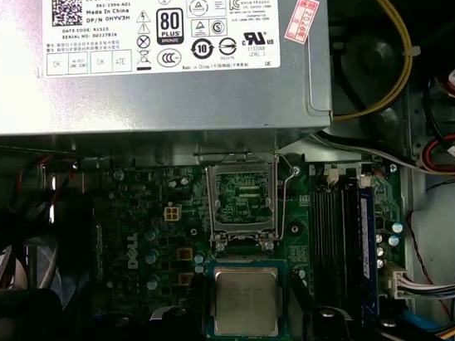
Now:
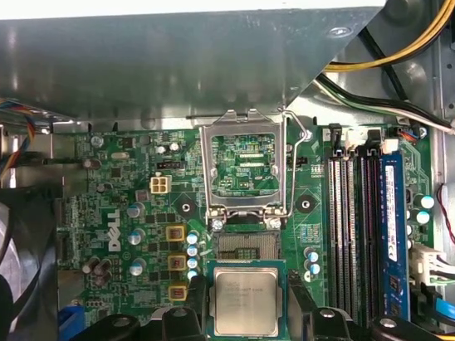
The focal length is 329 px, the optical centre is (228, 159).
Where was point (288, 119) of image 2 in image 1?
[279, 160]
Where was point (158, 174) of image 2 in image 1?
[170, 204]
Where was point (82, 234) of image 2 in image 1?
[105, 254]
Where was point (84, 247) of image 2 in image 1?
[107, 265]
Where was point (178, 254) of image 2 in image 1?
[187, 271]
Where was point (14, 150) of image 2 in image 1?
[53, 186]
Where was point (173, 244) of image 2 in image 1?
[182, 263]
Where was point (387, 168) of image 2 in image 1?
[362, 200]
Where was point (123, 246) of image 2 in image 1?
[140, 264]
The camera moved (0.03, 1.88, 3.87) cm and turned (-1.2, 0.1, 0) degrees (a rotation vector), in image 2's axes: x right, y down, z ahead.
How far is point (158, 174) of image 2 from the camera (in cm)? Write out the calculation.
Match in image 1: (170, 204)
Lens distortion: small
With the camera's turn undone = (170, 204) rotated by (1.2, -0.1, 0) degrees = (170, 197)
Disparity in y = 197 - 174 = 23 px
Pixels from centre = 197 - 159 = 38 px
Depth = (focal length * move down - pixels from centre * move ahead) / disparity = (329 * 1.88 - 38 * 3.87) / 23 = (618.52 - 147.06) / 23 = 471.46 / 23 = 20.5 cm
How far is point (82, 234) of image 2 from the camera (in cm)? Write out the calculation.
Match in image 1: (105, 254)
Lens distortion: small
With the camera's turn undone = (105, 254) rotated by (1.2, -0.1, 0) degrees = (105, 247)
Disparity in x = 105 - 82 = 23 px
Pixels from centre = 105 - 228 = -123 px
Depth = (focal length * move right - pixels from centre * move ahead) / disparity = (329 * 0.03 - (-123) * 3.87) / 23 = (9.87 - (-476.01)) / 23 = 485.88 / 23 = 21.1 cm
